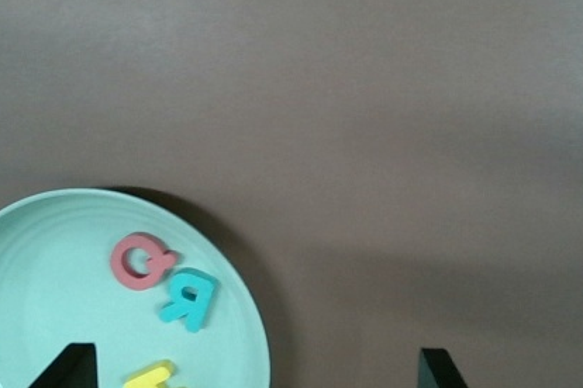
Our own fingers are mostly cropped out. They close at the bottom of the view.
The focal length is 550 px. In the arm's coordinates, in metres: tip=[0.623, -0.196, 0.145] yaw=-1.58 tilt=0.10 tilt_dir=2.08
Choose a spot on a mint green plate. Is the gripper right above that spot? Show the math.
Mint green plate: pixel (30, 288)
Spot straight below the gripper: (299, 241)
Offset right in the picture ≈ -0.165 m
Offset up in the picture ≈ -0.032 m
Picture right, in the arm's axes = (cos(yaw), sin(yaw)) = (cos(-1.58), sin(-1.58)) = (-0.009, -1.000)
Picture up, in the arm's axes = (-sin(yaw), cos(yaw)) = (1.000, -0.009)
Move = offset right · picture right + offset up · picture up = -0.165 · (-0.009, -1.000) + (-0.032) · (1.000, -0.009) = (-0.031, 0.165) m
New position = tip + move = (0.623, -0.196) + (-0.031, 0.165) = (0.592, -0.031) m
Length of the move = √((-0.031)² + 0.165²) = 0.168 m
Lined up (within 0.02 m)? 0.168 ≥ 0.02, so no
